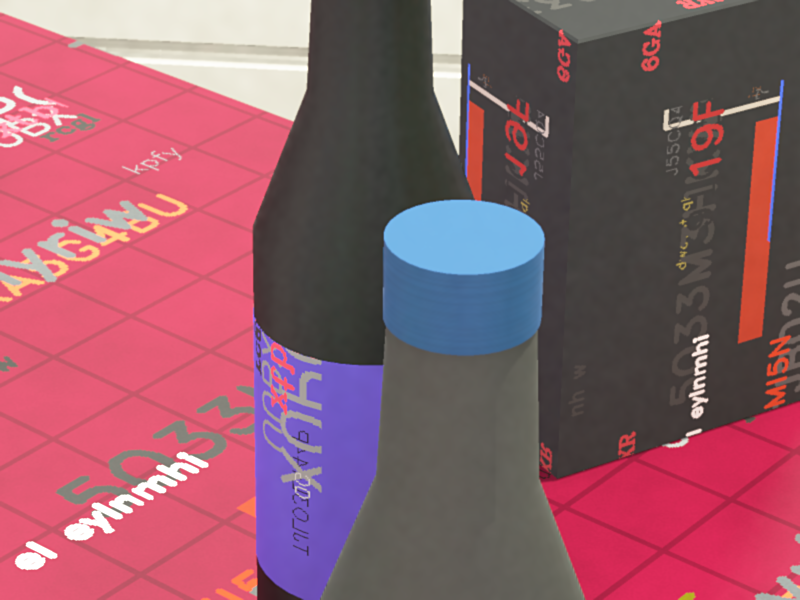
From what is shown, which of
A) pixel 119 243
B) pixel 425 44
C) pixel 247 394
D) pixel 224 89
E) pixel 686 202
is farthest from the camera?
pixel 224 89

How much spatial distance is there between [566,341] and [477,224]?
33.1 centimetres

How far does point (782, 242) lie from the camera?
898 mm

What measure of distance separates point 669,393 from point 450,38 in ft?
2.435

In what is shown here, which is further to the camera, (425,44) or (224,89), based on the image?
(224,89)

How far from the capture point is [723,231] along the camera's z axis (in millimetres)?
882

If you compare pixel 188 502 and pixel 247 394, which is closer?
pixel 188 502

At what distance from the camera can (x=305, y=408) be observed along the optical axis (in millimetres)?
734

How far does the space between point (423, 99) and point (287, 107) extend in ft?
3.091

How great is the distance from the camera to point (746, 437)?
0.914m

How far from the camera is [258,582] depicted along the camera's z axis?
0.783 m

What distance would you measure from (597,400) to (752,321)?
0.060m

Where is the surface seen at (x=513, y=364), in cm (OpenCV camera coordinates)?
(2.1, 1.2, 53.6)

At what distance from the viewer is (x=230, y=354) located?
95.6 centimetres

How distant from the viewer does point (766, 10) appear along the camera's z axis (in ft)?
2.794

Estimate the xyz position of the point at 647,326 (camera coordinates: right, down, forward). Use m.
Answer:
(0.076, 0.008, 0.882)

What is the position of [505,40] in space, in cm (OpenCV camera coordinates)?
(3.1, -7.7, 85.3)

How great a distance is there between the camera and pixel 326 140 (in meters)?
0.709

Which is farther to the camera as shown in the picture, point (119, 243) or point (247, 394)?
point (119, 243)

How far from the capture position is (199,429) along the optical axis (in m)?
0.914

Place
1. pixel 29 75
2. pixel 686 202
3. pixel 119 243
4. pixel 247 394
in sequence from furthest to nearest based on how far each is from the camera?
pixel 29 75
pixel 119 243
pixel 247 394
pixel 686 202

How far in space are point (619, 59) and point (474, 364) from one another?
0.313 m
